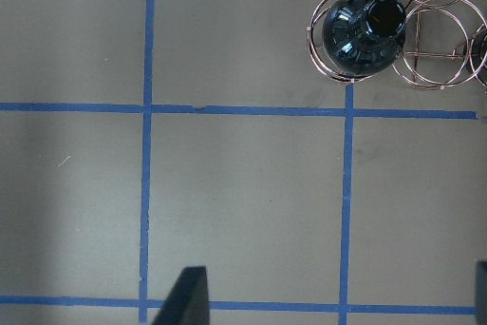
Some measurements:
To line the gripper up with the bottle near (364, 26), it needs to move 1 in to the right.
To face the bottle near (364, 26) head-on, the arm should shift in its camera frame up.
For the fingertips to be even with the bottle near (364, 26), the arm must advance 5 in.
